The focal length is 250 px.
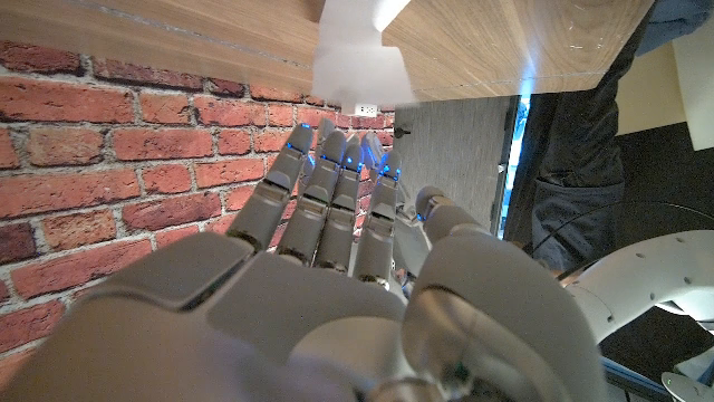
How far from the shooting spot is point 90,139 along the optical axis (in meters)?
0.453

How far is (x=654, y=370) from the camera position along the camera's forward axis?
1.562m

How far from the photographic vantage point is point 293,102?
78.0 centimetres

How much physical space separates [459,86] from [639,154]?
1.567 metres

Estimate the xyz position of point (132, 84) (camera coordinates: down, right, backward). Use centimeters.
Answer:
(-22.7, -45.0, -48.7)

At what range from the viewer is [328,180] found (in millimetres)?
134

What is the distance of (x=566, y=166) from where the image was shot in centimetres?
114.9

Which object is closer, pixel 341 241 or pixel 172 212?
pixel 341 241

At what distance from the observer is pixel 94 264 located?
48.0cm

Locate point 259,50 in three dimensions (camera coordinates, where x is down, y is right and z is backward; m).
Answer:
(-0.236, -0.164, -0.398)

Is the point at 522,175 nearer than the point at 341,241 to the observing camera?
No

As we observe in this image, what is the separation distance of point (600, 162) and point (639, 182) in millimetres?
695

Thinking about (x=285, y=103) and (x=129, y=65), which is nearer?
(x=129, y=65)

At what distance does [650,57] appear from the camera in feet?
4.423

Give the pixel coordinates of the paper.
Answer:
[357, 50]

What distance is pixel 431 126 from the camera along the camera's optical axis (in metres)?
2.194

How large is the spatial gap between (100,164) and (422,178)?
2169 millimetres

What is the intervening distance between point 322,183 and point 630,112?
209.4 centimetres
